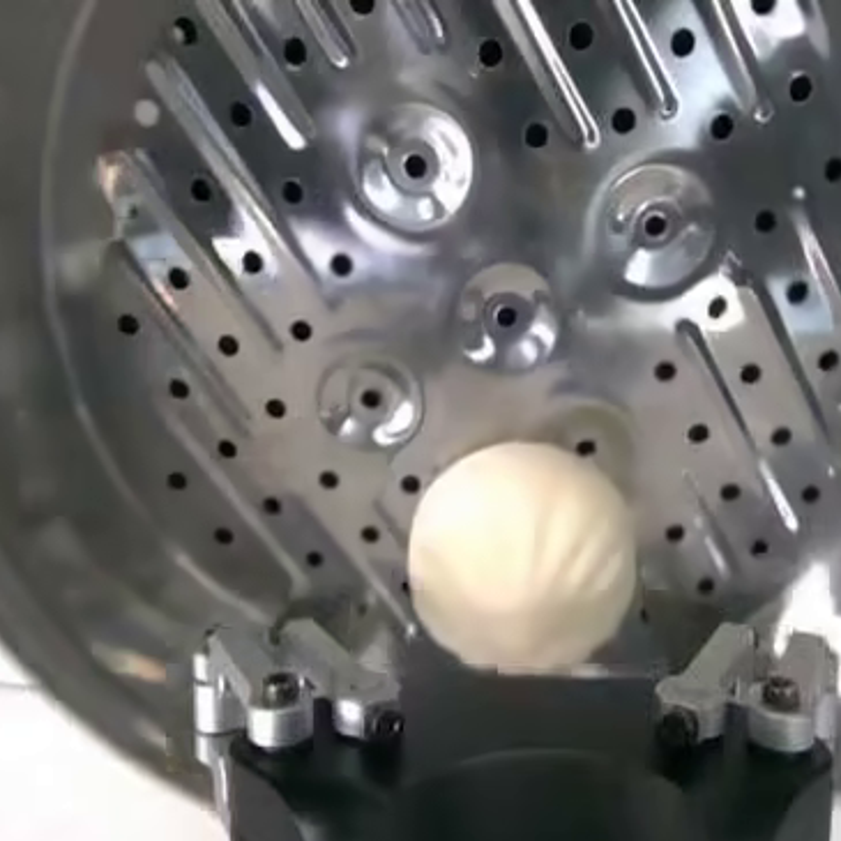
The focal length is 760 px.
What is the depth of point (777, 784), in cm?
13.8
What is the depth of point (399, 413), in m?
0.249
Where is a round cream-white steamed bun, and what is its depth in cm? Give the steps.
Location: (524, 528)
Opposite edges: (408, 558), (634, 558)
Size in the image = 634 − 408 = 226 px
Real size ≈ 7.1 cm
Depth = focal length × real size ÷ size in the image = 760 × 7.1 ÷ 226 = 23.9 cm
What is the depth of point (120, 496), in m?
0.253
